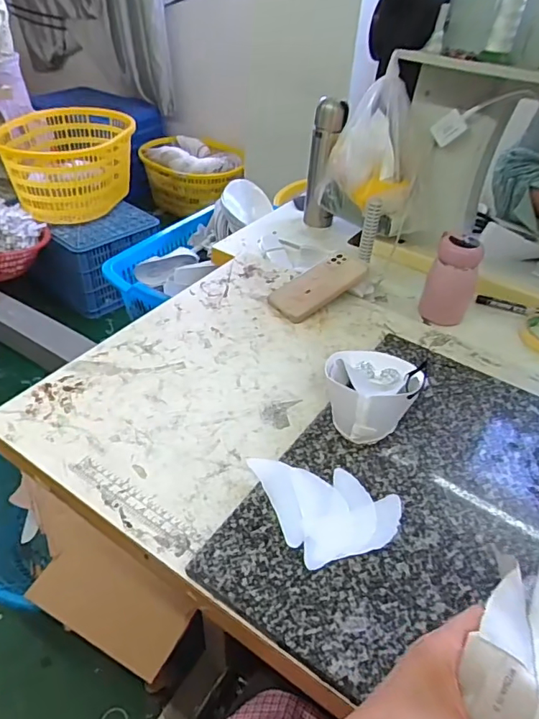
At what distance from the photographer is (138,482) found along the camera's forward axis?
55.6 cm

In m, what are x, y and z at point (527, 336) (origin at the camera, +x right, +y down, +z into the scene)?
(0.442, -0.040, 0.869)

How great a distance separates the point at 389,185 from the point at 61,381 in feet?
2.094

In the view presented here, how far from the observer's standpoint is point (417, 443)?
601 mm

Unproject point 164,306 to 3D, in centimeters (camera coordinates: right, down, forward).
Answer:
(-16.5, -8.4, 80.5)

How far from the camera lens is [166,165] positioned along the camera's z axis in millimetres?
2699

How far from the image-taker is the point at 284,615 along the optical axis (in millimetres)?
443

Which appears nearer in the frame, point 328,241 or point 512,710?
point 512,710

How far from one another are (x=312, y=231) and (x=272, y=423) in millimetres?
635

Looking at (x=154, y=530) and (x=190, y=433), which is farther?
(x=190, y=433)

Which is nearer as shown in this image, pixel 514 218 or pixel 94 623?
pixel 94 623

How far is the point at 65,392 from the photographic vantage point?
647mm

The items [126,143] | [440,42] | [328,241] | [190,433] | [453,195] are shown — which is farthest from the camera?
[126,143]

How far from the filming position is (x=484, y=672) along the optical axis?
12.54 inches

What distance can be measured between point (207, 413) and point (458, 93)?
68.9 cm

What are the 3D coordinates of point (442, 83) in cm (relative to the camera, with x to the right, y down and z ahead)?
(29.5, -47.0, 86.7)

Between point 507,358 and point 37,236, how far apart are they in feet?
5.546

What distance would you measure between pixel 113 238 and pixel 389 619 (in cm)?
182.1

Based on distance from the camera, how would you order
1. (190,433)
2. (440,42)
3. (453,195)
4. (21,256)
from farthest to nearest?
(21,256) > (453,195) > (440,42) > (190,433)

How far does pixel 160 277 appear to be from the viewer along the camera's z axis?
1273 mm

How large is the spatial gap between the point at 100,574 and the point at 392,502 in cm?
73.8

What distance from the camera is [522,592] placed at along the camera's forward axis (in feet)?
1.216

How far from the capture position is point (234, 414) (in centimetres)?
64.2
